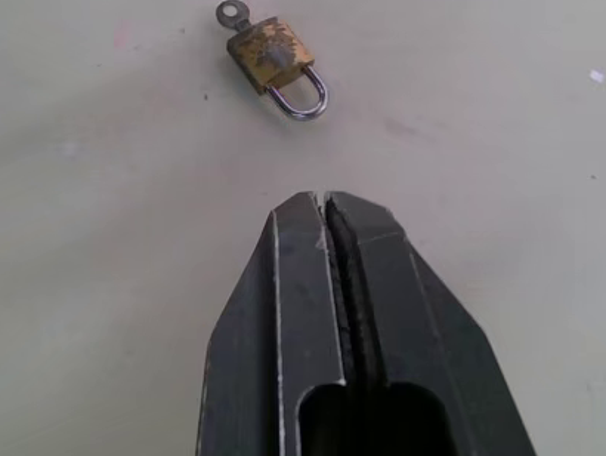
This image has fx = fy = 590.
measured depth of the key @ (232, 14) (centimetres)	20.4
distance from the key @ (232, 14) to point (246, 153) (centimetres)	5.5
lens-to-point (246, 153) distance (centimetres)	18.7
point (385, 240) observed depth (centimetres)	7.4
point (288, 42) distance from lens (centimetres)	19.3
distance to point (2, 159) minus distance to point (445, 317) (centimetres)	10.6
